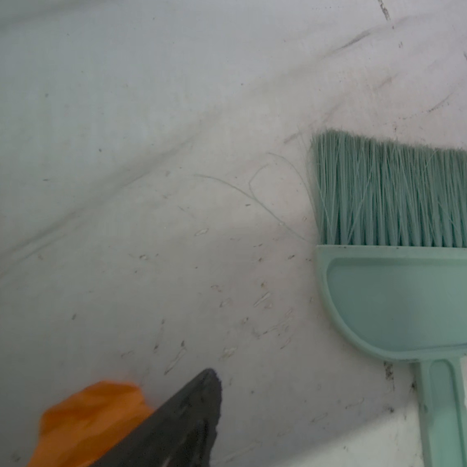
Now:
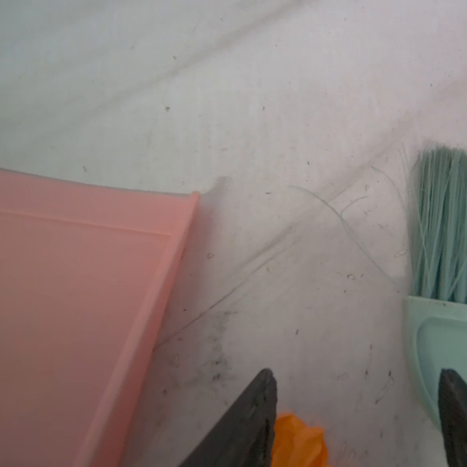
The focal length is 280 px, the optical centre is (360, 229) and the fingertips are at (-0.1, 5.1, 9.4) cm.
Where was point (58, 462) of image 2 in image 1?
out of view
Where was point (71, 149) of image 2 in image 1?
out of view
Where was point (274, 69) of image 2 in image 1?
[63, 57]
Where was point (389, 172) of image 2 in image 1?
[194, 158]
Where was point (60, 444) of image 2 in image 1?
out of view
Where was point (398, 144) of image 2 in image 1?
[205, 134]
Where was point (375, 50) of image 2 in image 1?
[185, 49]
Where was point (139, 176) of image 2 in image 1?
out of view
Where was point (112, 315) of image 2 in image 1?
out of view
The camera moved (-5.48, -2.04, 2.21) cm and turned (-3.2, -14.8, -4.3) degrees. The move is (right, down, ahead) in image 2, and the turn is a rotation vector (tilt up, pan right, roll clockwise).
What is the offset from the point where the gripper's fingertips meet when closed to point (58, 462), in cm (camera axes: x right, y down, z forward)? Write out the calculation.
Same point in image 1: out of view, so can't triangulate
Depth: about 9.4 cm
Right of the camera: about -10.2 cm
Down from the camera: about 7.4 cm
Offset = (right, down, depth) - fingertips = (-10.2, 7.4, 9.4) - (-0.1, 5.1, 9.4) = (-10.1, 2.3, 0.0) cm
Would the fingertips close on that exact spot? no
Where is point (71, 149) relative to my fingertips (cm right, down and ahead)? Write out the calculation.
Same point in image 1: out of view, so can't triangulate
Depth: about 11.9 cm
Right of the camera: about -12.3 cm
Down from the camera: about -3.2 cm
Offset = (right, down, depth) - fingertips = (-12.3, -3.2, 11.9) - (-0.1, 5.1, 9.4) = (-12.2, -8.3, 2.5) cm
Would the fingertips close on that exact spot? no
